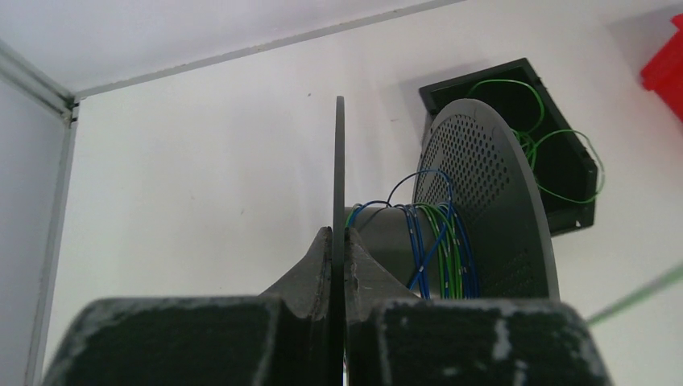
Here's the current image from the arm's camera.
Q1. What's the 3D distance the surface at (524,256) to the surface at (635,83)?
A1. ~45.8 centimetres

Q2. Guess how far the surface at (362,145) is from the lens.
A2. I'd say 43.8 centimetres.

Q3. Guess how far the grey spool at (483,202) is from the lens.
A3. Its depth is about 14.9 centimetres.

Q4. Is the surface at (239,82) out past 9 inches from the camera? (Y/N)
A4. Y

